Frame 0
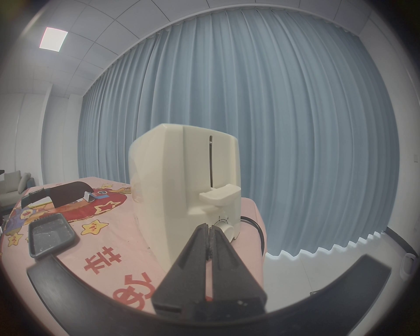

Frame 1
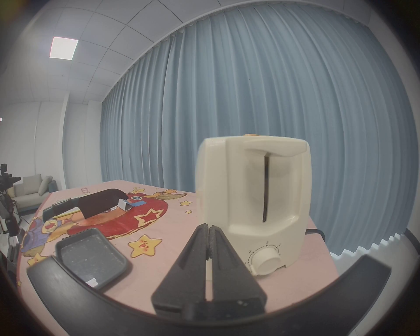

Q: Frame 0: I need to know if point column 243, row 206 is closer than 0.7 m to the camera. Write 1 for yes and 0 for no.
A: 1
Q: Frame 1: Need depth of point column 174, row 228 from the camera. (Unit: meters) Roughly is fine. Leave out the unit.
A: 0.22
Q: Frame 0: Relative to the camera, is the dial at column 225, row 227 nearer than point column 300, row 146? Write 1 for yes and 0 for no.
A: 1
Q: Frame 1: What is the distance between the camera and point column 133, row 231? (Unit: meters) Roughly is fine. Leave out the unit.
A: 0.19
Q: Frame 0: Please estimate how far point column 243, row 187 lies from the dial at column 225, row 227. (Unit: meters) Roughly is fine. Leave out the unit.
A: 0.76
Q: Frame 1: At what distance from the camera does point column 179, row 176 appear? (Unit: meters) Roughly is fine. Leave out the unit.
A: 1.05
